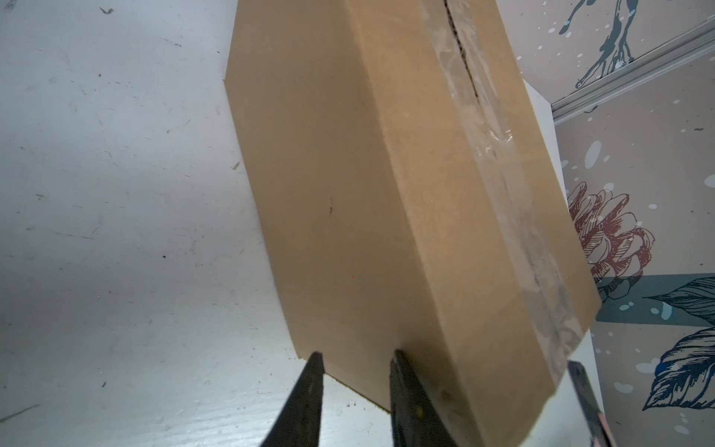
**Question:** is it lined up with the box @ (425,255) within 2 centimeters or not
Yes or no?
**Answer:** No.

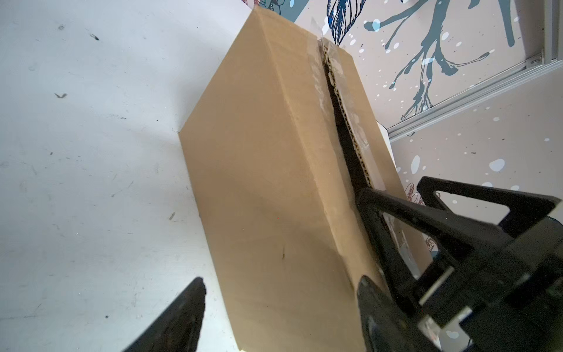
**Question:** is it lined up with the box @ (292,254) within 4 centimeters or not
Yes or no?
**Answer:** Yes.

